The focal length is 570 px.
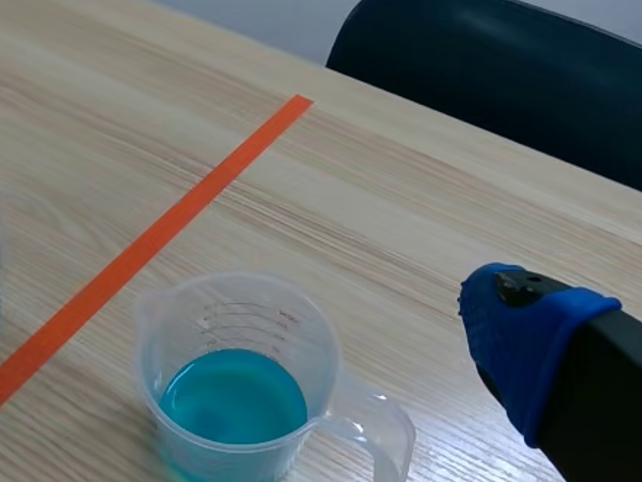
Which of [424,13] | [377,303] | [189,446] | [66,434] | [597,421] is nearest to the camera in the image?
[597,421]

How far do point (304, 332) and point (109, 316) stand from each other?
0.461 feet

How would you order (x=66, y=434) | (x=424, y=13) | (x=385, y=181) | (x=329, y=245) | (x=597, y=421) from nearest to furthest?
(x=597, y=421)
(x=66, y=434)
(x=329, y=245)
(x=385, y=181)
(x=424, y=13)

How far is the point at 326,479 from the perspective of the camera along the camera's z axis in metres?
0.31

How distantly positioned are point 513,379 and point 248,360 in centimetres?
23.5

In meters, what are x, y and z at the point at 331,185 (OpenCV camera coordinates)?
(0.008, -0.044, 0.468)

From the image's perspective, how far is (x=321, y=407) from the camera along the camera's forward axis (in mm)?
261

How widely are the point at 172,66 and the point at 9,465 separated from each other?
1.283 ft

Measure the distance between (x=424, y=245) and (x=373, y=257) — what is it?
4.4cm

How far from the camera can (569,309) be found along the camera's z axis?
0.09 m

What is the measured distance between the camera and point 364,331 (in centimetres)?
37.7

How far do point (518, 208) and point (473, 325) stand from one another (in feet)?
1.31

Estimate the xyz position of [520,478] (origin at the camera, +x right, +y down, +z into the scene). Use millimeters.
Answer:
(114, 136, 326)

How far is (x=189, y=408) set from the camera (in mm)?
293

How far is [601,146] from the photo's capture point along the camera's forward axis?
0.56 m

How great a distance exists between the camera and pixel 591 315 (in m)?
0.08

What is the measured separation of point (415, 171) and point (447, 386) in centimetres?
20.3

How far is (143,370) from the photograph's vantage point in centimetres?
25.7

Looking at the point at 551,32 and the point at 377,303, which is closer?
the point at 377,303

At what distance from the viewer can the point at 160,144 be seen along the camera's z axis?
468 millimetres

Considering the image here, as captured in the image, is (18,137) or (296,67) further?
(296,67)

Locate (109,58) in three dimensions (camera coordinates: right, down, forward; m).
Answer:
(-0.202, -0.174, 0.539)

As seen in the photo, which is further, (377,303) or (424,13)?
(424,13)
